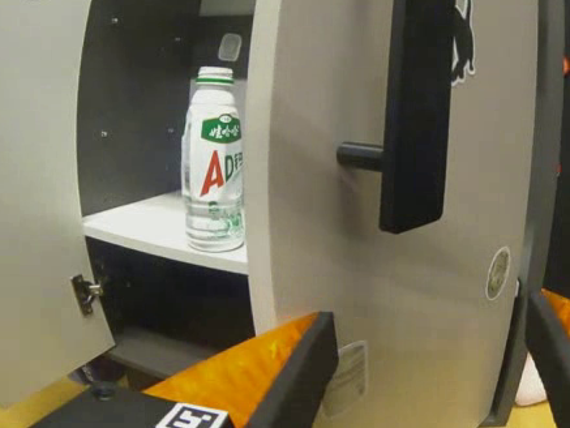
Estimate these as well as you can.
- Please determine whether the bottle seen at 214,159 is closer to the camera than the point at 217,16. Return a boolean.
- True
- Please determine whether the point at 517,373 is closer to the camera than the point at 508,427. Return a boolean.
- True
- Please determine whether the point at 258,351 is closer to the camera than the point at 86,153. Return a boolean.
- True
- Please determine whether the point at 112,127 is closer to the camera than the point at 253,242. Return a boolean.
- False
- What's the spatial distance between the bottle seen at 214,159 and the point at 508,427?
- About 0.607 m.
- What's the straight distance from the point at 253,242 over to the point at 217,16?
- About 0.663 m.
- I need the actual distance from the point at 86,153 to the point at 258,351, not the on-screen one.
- About 0.467 m.
